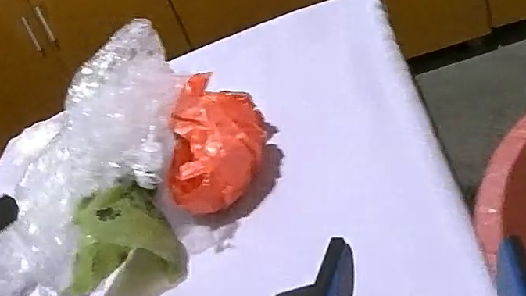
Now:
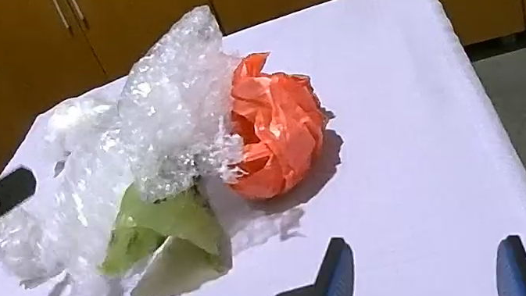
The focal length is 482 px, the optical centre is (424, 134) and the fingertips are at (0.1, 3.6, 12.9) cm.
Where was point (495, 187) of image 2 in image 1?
[426, 194]
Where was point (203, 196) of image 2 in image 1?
[158, 210]
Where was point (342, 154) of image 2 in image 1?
[283, 167]
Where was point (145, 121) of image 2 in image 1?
[92, 141]
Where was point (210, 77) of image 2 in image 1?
[154, 97]
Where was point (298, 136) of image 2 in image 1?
[234, 152]
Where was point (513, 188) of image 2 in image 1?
[438, 195]
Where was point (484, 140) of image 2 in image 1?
[416, 148]
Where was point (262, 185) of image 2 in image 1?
[203, 200]
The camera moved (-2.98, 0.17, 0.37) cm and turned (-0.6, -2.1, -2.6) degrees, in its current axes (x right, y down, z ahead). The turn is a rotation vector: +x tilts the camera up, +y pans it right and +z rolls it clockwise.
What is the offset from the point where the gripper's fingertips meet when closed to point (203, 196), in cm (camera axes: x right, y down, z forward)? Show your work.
Same point in image 1: (158, 210)
Lens distortion: too large to triangulate
Depth ≈ 29.9 cm
Right of the camera ≈ -14.9 cm
Down from the camera ≈ 4.2 cm
Offset = (right, down, depth) - fingertips = (-14.9, 4.2, 29.9) - (0.1, 3.6, 12.9) = (-15.0, 0.6, 17.0) cm
Would the fingertips close on that exact spot? no
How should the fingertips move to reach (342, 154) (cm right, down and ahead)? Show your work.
Same point in image 1: (283, 167)
Lens distortion: too large to triangulate
Depth ≈ 31.1 cm
Right of the camera = (x - centre x) · depth / focal length = (342 - 424) · 31.1 / 482 = -5.3 cm
Down from the camera = (y - centre y) · depth / focal length = (154 - 134) · 31.1 / 482 = 1.3 cm
Offset = (right, down, depth) - fingertips = (-5.3, 1.3, 31.1) - (0.1, 3.6, 12.9) = (-5.4, -2.3, 18.2) cm
Would the fingertips close on that exact spot? no
